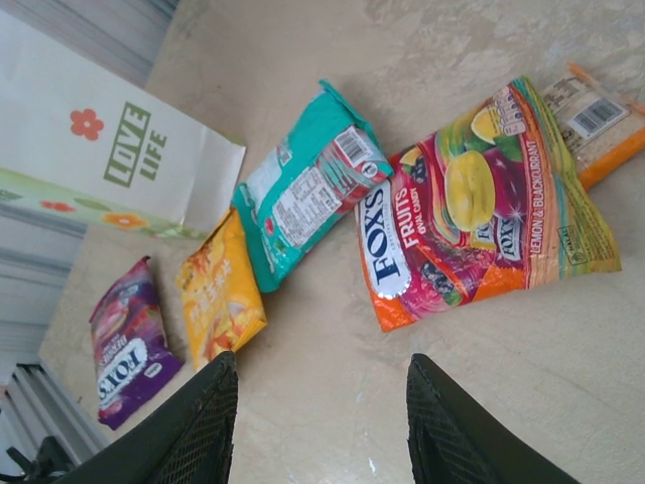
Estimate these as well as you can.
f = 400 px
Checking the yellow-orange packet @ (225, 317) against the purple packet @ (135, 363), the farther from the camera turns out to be the purple packet.
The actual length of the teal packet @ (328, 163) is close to 15.1 centimeters.
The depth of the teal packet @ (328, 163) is 32.2 centimeters.
